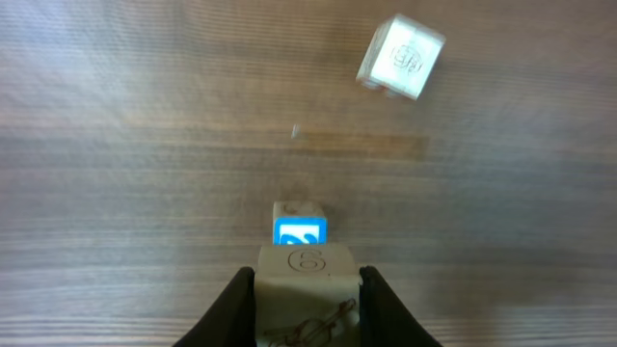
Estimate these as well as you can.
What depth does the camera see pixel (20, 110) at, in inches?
Depth: 6.7 in.
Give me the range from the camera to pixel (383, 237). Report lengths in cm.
About 21.3 cm.
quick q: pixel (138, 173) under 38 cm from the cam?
Yes.
